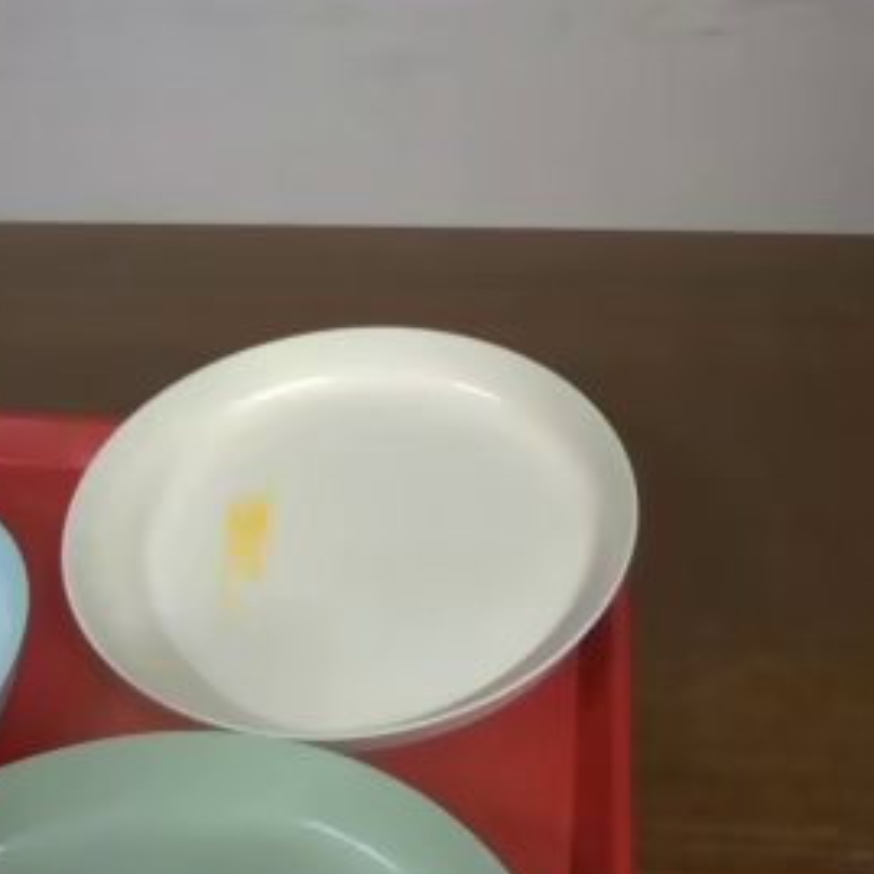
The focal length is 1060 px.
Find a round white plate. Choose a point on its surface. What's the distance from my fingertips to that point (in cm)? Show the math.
Where the fingertips would meet: at (410, 743), depth ≈ 9.5 cm
Round white plate: at (352, 511), depth ≈ 37.0 cm
Ahead = object depth - fingertip depth = 37.0 - 9.5 = 27.5 cm
Right of the fingertips ≈ -2.1 cm
Down from the fingertips ≈ 1.9 cm
Straight-line distance = √(ahead² + right² + down²) = √(27.5² + (-2.1)² + 1.9²) = 27.6 cm
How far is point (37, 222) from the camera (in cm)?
65.8
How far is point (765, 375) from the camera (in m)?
0.476
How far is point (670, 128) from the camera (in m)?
0.588
